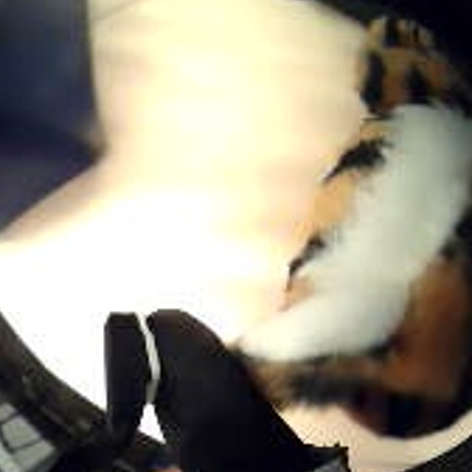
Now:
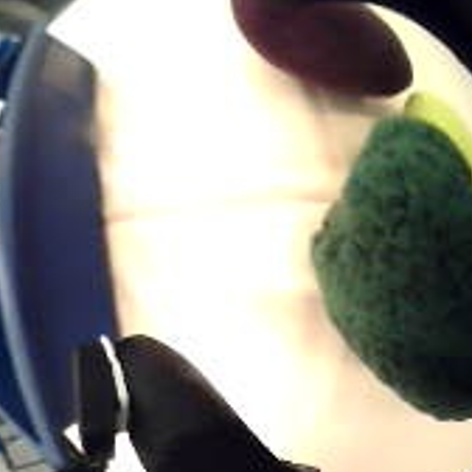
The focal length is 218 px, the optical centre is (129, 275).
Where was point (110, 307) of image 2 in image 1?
[84, 61]
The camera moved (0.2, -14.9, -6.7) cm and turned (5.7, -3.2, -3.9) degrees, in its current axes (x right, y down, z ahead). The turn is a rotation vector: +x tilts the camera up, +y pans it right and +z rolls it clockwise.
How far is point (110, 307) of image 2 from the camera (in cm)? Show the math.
In image 1: (84, 61)
Lens distortion: too large to triangulate
Estimated depth ≈ 17.7 cm
